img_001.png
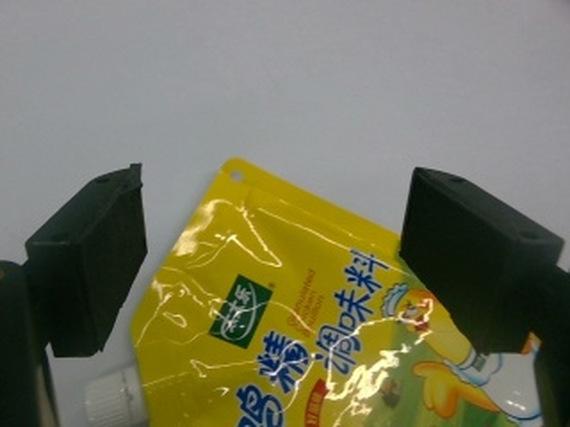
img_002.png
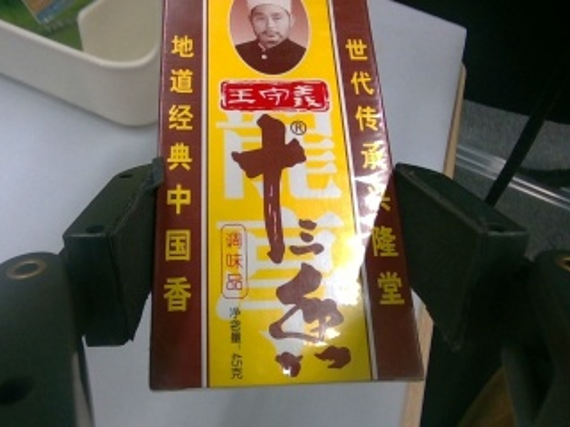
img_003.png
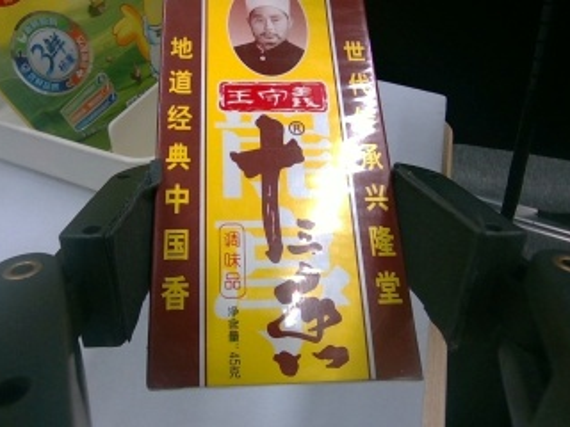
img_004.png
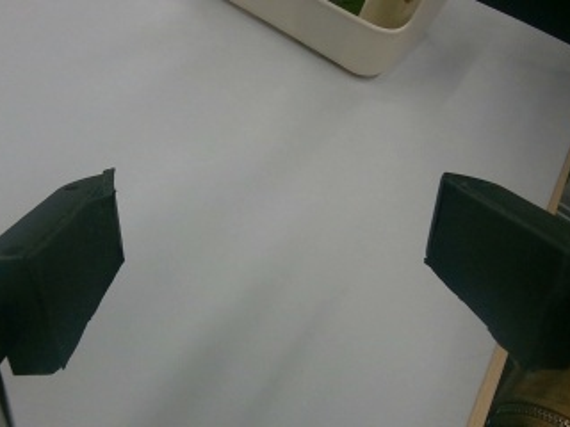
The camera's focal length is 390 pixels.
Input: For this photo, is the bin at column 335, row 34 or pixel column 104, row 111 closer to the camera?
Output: pixel column 104, row 111
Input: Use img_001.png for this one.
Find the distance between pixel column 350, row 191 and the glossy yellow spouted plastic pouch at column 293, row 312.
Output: 8.8 centimetres
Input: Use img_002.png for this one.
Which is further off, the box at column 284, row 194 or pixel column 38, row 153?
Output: pixel column 38, row 153
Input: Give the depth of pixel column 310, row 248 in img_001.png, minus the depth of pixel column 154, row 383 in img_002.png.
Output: 12.9 centimetres
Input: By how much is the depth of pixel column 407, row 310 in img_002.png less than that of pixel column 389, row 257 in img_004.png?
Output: 16.4 centimetres
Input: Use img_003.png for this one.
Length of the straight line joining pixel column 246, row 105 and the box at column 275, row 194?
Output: 2.3 centimetres
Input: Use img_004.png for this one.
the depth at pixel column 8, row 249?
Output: 6.2 centimetres
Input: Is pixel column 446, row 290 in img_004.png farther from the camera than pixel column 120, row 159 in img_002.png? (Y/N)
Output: Y
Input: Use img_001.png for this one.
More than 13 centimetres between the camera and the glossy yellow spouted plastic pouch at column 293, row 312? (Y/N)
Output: Y
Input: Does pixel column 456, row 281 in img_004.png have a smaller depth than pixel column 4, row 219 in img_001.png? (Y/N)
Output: Y
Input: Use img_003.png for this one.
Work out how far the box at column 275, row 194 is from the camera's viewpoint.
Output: 8.5 centimetres
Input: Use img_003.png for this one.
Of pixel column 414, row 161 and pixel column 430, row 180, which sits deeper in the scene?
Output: pixel column 414, row 161
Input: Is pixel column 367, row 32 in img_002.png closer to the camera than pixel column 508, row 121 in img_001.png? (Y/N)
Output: Y
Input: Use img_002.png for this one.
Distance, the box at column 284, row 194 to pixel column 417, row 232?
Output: 2.9 centimetres
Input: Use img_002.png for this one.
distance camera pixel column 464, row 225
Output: 6.9 centimetres
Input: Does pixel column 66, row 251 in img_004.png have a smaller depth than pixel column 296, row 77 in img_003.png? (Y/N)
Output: Y
